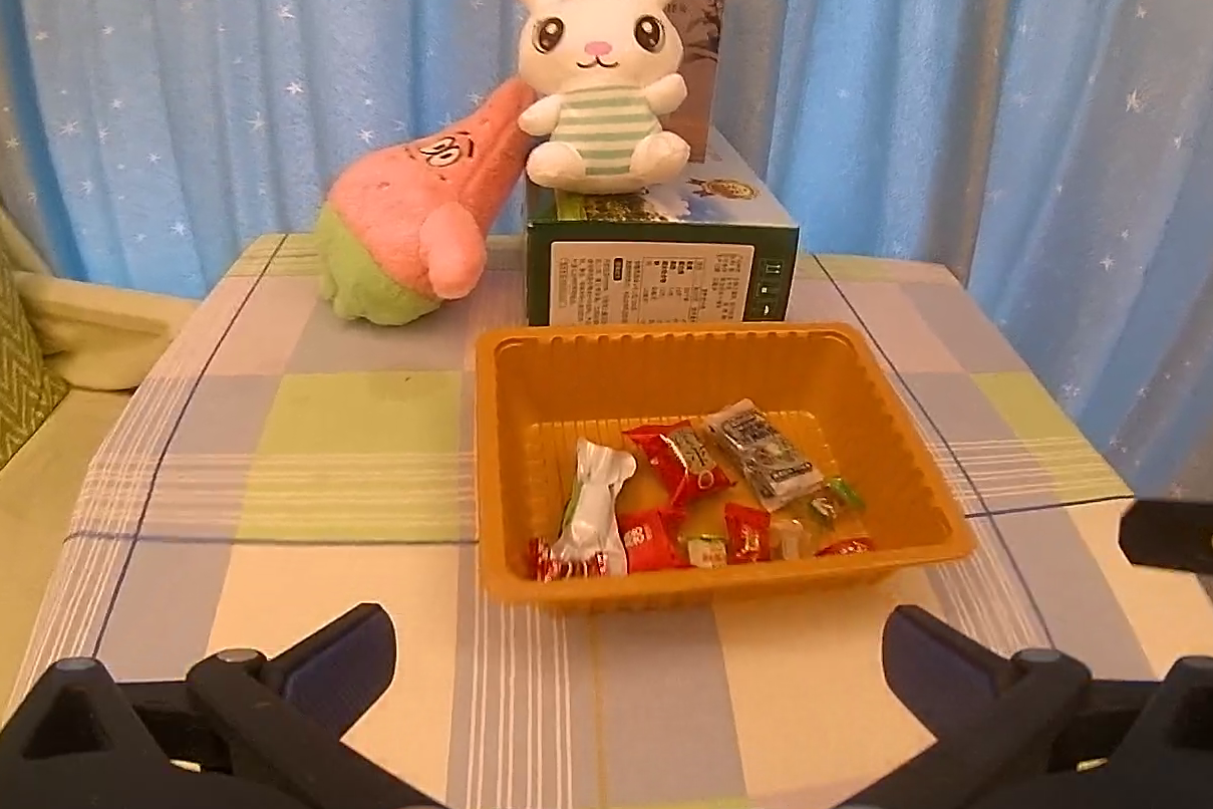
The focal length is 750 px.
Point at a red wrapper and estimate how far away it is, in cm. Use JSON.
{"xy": [673, 449], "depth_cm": 47.3}
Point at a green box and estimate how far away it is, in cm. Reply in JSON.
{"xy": [701, 249], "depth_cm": 54.1}
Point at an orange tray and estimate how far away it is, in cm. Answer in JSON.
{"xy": [551, 389], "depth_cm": 51.2}
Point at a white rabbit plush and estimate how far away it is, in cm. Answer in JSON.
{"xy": [601, 59], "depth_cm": 48.8}
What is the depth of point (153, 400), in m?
0.506
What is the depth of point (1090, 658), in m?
0.405
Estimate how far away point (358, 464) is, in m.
0.485
